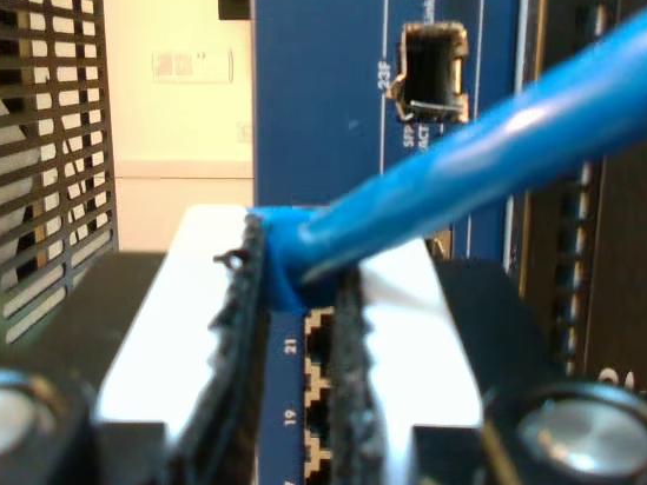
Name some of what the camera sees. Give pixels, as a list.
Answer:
- blue cable (500, 147)

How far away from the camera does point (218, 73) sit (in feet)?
8.71

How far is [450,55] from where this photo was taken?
122 mm

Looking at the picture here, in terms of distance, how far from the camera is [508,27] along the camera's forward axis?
0.395 ft

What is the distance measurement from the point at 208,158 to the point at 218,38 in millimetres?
516

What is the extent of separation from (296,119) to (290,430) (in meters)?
0.06

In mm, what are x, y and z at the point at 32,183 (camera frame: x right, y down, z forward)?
(-162, -33, 401)

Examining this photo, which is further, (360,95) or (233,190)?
(233,190)

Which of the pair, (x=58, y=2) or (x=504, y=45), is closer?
(x=504, y=45)

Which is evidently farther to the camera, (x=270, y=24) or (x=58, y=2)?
(x=58, y=2)

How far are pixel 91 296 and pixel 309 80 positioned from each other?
5.8cm

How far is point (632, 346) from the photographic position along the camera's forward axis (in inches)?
4.83

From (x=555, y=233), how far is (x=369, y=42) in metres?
0.04

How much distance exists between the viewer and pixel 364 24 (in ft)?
0.40

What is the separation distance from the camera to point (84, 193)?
485 mm

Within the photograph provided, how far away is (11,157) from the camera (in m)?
0.37

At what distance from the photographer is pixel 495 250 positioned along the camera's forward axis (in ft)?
0.43

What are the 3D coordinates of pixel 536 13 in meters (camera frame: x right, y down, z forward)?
(0.034, -0.036, 0.113)
